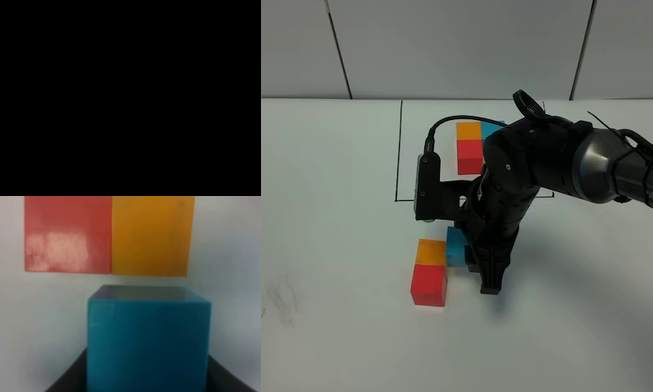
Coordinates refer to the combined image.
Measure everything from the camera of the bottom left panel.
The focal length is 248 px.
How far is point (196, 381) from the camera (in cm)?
9.8
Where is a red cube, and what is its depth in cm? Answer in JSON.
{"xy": [68, 234], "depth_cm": 12.4}
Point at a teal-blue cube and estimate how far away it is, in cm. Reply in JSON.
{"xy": [149, 343], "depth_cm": 9.4}
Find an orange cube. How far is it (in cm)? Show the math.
Pixel: (153, 235)
Edges: (112, 235), (190, 236)
Apparent size = √((190 - 112)² + (236 - 235)²) = 78 px
Actual size ≈ 4.0 cm
Distance = focal length × actual size / apparent size = 248 × 4.0 / 78 = 12.7 cm
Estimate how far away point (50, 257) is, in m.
0.12
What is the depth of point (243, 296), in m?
0.18
